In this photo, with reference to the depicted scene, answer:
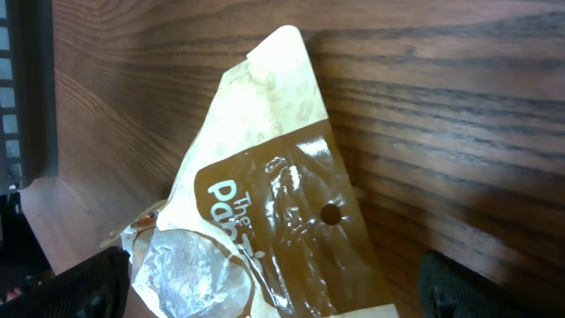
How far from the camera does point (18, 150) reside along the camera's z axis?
39.9cm

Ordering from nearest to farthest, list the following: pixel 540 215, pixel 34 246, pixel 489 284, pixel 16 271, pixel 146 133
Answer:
1. pixel 489 284
2. pixel 540 215
3. pixel 146 133
4. pixel 16 271
5. pixel 34 246

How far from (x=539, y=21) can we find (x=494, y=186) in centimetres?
5.4

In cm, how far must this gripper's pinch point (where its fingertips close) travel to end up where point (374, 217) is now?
5.6

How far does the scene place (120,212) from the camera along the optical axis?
314 mm

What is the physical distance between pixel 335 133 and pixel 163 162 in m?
0.163

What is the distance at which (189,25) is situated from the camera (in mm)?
197

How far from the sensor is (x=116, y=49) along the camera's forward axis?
271 millimetres

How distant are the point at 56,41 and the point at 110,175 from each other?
0.218 metres

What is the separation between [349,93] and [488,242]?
0.079 metres

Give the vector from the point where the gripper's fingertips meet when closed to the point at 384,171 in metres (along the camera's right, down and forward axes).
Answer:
(0.045, -0.029, 0.029)

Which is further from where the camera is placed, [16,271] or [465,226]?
[16,271]

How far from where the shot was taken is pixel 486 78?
0.097 meters

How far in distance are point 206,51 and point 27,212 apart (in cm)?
76.2

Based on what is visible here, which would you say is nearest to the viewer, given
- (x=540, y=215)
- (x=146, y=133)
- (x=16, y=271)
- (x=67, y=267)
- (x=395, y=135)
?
(x=540, y=215)

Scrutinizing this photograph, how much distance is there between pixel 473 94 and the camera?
3.95 inches

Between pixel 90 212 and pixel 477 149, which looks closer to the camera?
pixel 477 149

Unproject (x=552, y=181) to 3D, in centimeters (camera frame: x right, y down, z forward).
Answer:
(8.6, 0.8, 9.0)

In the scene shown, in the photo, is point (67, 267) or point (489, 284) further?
point (67, 267)

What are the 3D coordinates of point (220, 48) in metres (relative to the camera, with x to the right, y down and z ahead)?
(-0.038, -0.069, 0.180)

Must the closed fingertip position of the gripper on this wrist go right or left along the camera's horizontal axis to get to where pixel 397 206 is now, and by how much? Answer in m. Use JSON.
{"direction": "right", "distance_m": 0.050}

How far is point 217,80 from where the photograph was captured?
0.185 m

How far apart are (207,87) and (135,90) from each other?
105 millimetres

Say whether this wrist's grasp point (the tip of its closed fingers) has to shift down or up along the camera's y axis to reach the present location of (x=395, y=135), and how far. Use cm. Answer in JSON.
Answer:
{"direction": "up", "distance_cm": 4.4}

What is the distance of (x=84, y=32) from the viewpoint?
0.316 meters

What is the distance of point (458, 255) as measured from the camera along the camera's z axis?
11.0 centimetres

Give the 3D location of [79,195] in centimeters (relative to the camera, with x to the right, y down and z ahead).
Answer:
(-28.4, 5.4, 40.2)
